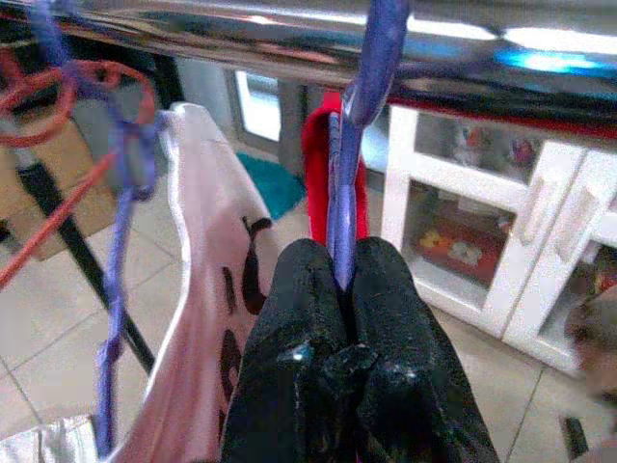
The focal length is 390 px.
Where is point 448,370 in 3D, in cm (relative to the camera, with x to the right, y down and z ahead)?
(2.2, 2.3, 6.1)

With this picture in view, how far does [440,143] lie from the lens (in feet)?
2.85

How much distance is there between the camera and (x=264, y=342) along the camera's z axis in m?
0.06

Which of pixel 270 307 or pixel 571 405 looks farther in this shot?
pixel 571 405

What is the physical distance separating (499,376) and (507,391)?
0.04 m

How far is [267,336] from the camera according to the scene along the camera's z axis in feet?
0.21

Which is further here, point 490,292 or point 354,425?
point 490,292

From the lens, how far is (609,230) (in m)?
0.69

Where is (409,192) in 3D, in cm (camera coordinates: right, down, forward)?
(24.8, -8.6, 94.3)

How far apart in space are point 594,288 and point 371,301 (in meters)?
0.95

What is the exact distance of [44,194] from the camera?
420 mm

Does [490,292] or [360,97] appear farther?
[490,292]

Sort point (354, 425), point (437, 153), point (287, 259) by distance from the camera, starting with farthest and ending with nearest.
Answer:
point (437, 153)
point (287, 259)
point (354, 425)

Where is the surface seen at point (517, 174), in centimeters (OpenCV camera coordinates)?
(43.0, -11.0, 78.9)

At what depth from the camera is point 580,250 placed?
29.39 inches

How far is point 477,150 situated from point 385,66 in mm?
860

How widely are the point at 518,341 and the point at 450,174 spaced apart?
1.563 ft

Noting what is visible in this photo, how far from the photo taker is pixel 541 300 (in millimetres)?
856

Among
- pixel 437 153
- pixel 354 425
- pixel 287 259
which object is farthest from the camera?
pixel 437 153

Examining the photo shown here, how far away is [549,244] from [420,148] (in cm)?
33.0

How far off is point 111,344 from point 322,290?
11.7cm

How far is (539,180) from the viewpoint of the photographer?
725 millimetres

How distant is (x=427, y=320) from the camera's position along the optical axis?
2.67 inches
